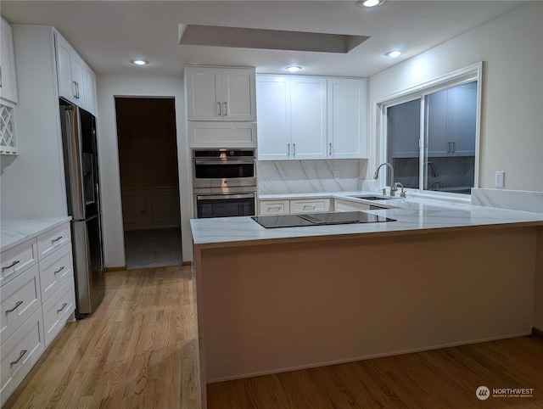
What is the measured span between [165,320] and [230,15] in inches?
92.5

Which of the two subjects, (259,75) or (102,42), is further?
(259,75)

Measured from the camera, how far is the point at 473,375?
204 cm

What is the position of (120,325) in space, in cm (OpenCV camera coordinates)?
(-118, 94, 283)

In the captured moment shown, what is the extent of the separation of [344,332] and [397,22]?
7.47 feet

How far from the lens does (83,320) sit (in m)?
2.95

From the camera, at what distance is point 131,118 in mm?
7164

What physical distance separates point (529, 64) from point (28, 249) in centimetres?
343

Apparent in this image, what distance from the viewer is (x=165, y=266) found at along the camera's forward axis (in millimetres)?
4523

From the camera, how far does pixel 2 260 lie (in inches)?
72.3

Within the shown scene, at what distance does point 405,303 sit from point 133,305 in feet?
7.60

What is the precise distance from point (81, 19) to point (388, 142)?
3.40 metres

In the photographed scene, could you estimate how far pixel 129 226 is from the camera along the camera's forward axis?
7211mm

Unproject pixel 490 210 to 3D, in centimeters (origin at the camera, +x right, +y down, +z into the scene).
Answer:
(159, 5, 263)

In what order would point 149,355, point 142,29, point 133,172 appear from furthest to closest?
point 133,172 → point 142,29 → point 149,355

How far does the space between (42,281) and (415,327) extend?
2400 millimetres

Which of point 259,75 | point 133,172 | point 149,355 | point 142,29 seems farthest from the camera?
point 133,172

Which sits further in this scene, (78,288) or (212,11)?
(78,288)

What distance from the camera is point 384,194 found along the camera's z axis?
3.99 metres

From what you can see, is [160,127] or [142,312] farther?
[160,127]

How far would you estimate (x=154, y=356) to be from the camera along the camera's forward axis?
7.66ft

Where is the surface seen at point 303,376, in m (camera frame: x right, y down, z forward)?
(0.18, 0.98, 2.06)

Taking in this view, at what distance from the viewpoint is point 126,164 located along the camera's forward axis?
720 centimetres
